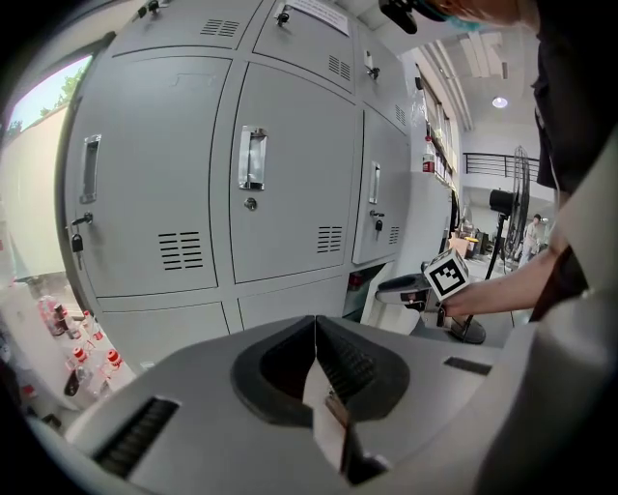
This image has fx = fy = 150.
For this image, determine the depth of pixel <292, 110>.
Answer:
215 mm
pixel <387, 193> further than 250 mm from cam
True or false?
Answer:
true
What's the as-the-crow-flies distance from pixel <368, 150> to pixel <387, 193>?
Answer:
145 mm
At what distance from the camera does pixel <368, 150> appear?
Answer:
319 mm
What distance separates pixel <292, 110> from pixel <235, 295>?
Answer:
366 mm
